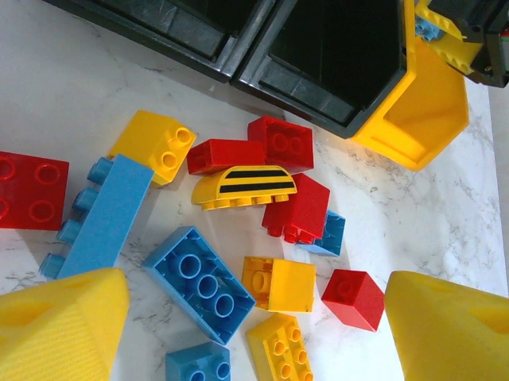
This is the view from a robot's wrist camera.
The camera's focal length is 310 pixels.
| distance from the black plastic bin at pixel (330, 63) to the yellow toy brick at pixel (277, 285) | 20 cm. |
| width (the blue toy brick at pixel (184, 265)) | 3 cm. |
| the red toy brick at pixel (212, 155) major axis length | 5 cm. |
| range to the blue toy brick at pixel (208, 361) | 17 cm. |
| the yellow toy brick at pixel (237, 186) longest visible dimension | 7 cm. |
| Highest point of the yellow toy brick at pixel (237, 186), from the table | 3 cm. |
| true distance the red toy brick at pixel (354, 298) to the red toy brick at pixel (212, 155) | 16 cm. |
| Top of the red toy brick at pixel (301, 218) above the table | 3 cm. |
